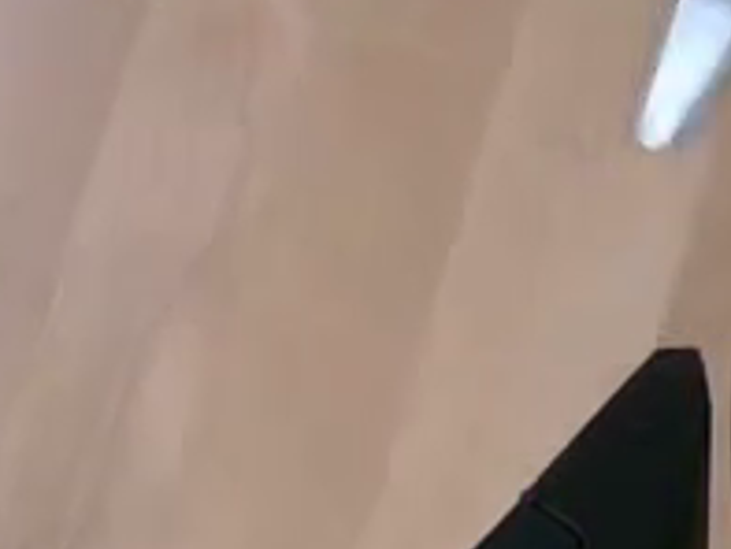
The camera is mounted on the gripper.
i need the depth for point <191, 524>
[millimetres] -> 256
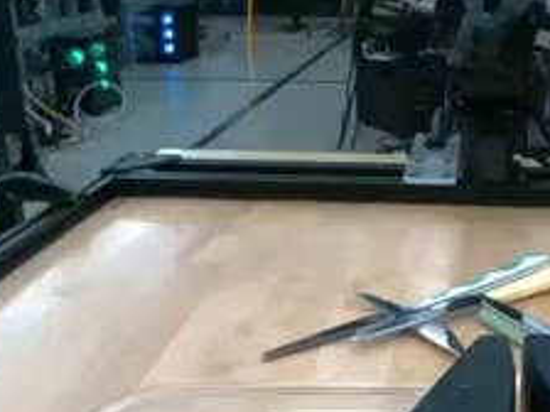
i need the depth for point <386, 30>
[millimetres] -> 580
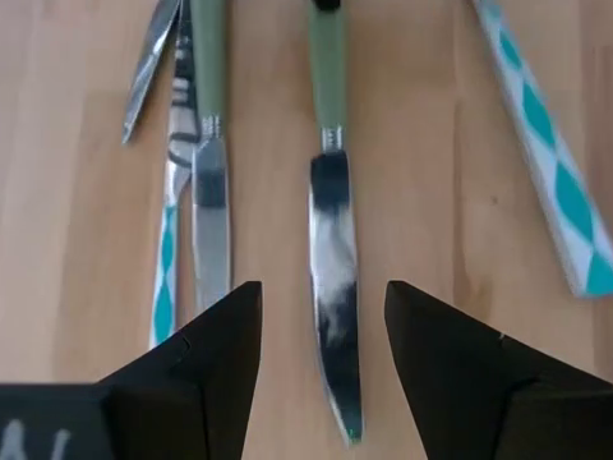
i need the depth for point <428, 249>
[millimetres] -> 167
